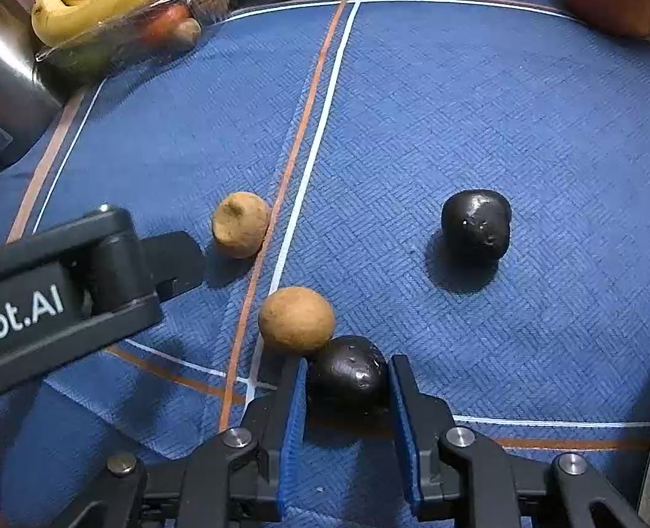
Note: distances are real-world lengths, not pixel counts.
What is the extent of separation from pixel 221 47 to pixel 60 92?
184 mm

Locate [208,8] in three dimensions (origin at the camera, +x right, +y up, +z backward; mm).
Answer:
(-83, 177, -209)

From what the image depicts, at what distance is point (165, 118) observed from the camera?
0.673 ft

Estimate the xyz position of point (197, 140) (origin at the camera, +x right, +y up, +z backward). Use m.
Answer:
(-0.070, 0.068, -0.190)

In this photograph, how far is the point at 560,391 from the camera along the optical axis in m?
0.110

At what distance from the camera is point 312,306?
125mm

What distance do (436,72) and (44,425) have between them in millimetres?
289

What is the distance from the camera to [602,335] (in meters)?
0.111

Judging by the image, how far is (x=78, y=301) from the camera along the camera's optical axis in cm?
6.8

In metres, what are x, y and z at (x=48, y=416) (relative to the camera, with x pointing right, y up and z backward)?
(-0.160, -0.087, -0.161)

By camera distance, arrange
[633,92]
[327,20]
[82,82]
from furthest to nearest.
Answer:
[82,82], [327,20], [633,92]

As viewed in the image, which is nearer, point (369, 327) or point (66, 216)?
point (369, 327)

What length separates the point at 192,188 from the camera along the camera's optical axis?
7.07 inches

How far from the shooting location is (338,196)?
0.514 ft

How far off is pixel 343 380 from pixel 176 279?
0.196 ft

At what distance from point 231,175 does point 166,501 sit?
0.483 ft

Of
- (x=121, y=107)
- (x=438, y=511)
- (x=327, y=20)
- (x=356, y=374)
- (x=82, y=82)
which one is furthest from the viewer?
(x=82, y=82)

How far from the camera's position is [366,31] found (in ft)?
0.609

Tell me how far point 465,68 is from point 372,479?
0.189m

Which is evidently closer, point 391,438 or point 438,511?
point 438,511

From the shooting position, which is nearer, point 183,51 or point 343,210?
point 343,210

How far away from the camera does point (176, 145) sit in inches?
7.63

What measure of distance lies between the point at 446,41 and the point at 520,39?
4.3cm
